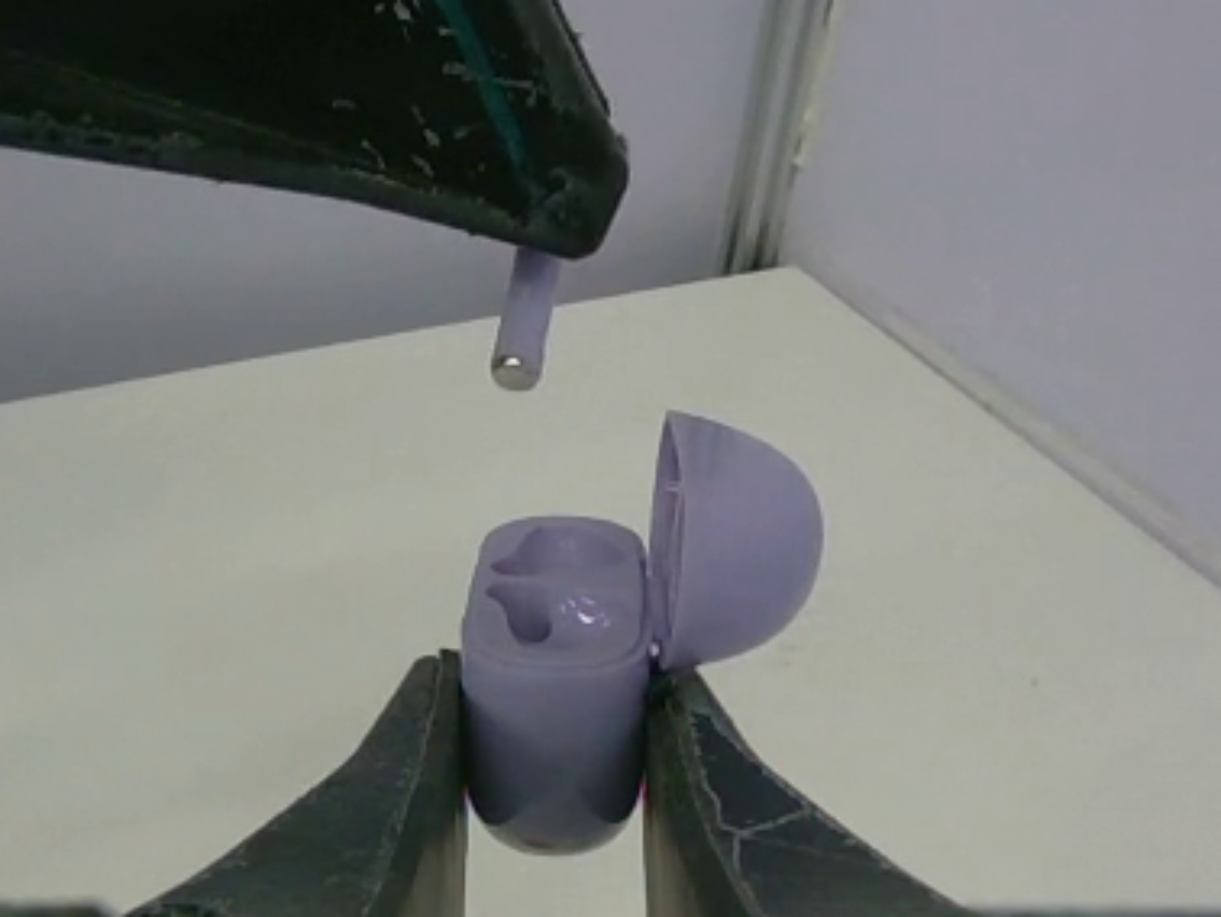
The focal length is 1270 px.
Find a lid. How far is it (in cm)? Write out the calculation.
Position in the image: (731, 508)
Endpoints: (736, 431), (736, 653)
Size in the image = 653 - 431 = 222 px
Physical size ≈ 2.4 cm
Distance = focal length × physical size / size in the image = 1270 × 2.4 / 222 = 13.7 cm
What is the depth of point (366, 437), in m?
0.684
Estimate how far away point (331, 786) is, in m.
0.102
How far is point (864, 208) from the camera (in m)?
0.839
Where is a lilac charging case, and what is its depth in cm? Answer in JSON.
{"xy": [573, 615], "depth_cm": 13.5}
